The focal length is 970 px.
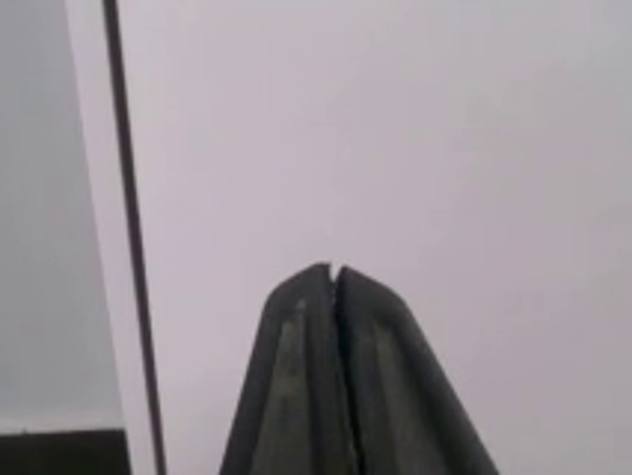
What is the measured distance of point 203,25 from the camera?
10.44 inches

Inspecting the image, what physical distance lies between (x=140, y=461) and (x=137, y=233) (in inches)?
4.36

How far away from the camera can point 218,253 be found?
31.2cm

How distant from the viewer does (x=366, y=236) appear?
315 mm

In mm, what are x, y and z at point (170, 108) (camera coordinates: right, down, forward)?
(-41, -36, 279)

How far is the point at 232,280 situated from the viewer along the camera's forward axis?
0.320 meters

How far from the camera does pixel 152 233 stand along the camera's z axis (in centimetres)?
30.4

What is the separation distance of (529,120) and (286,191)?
0.242 ft

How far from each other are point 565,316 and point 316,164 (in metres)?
0.112

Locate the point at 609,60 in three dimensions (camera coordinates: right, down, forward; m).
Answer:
(0.081, -0.049, 0.288)

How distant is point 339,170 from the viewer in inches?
11.77

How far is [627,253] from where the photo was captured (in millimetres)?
334

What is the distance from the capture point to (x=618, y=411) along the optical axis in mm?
384

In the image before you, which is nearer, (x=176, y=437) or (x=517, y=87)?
(x=517, y=87)

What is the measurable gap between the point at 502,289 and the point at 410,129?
0.074 metres

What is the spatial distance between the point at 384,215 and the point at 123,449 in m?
0.513

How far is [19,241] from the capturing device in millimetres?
631

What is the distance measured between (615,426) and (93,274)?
14.97 inches

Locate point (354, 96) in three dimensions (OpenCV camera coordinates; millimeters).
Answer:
(10, -39, 284)

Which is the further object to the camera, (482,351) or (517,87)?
(482,351)
